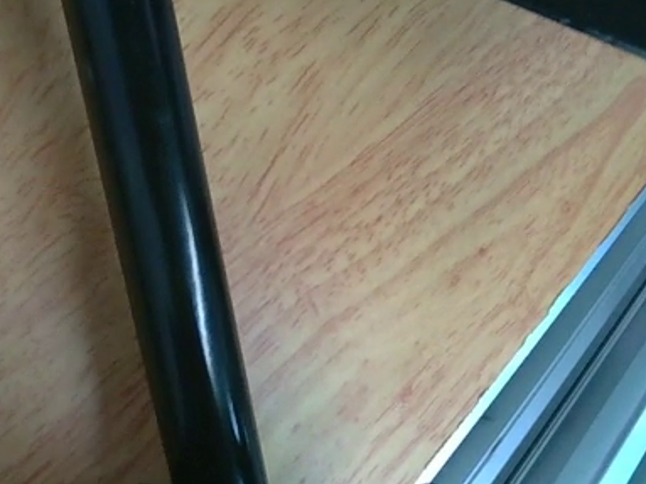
front-most of the spot at (338,2), the spot at (527,164):
spot at (338,2)
far object the spot at (230,467) vs the spot at (584,120):
spot at (584,120)
the spot at (368,149) distance from lens (centimeters):
12.5
the spot at (533,387) distance to camera (centimeters):
17.4
